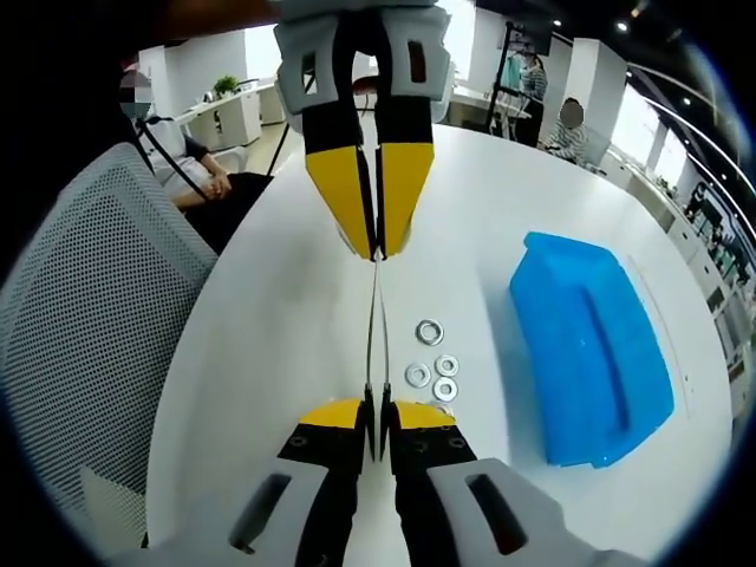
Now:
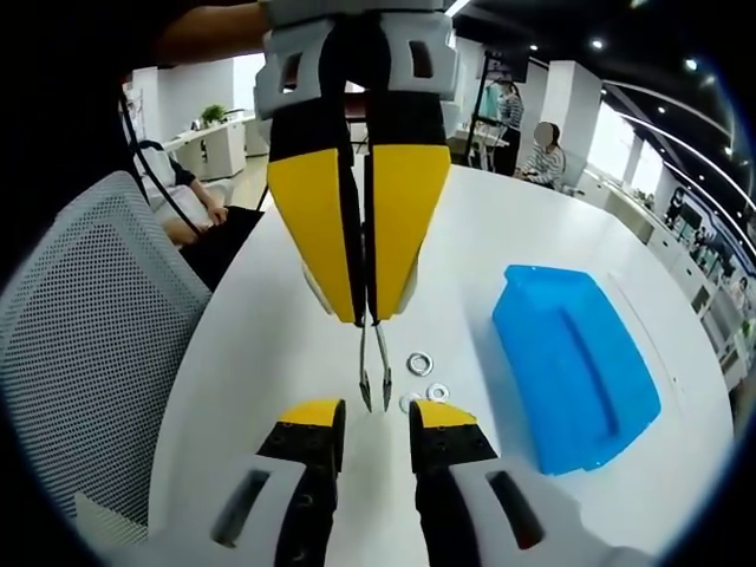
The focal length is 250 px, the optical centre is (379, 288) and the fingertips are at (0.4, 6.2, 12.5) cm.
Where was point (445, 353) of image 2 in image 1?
[457, 322]
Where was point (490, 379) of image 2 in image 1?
[503, 354]
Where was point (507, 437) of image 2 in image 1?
[518, 419]
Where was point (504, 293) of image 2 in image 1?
[523, 262]
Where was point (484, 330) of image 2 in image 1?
[500, 300]
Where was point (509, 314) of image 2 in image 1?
[527, 285]
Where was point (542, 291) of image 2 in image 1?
[563, 264]
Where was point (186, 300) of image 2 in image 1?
[190, 265]
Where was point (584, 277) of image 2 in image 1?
[605, 253]
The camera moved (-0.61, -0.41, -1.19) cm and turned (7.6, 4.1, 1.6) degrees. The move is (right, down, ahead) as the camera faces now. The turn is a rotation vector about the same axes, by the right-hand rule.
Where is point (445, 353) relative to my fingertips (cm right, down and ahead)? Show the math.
Match in image 1: (457, 322)
Lens distortion: small
With the camera's turn undone = (457, 322) rotated by (-7.6, -4.1, -1.6) degrees = (441, 354)
Shift in x = 441 - 445 = -4 px, too small to triangulate
Depth: about 18.2 cm
Right of the camera: about 5.1 cm
Down from the camera: about 5.0 cm
From the fingertips = (right, down, depth) - fingertips = (5.1, 5.0, 18.2) - (0.4, 6.2, 12.5) = (4.7, -1.2, 5.7) cm
Between the fingers? no
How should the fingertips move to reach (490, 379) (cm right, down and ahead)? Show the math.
Match in image 1: (503, 354)
Lens distortion: too large to triangulate
Depth: about 16.7 cm
Right of the camera: about 8.4 cm
Down from the camera: about 6.9 cm
From the fingertips = (right, down, depth) - fingertips = (8.4, 6.9, 16.7) - (0.4, 6.2, 12.5) = (8.0, 0.7, 4.2) cm
Between the fingers? no
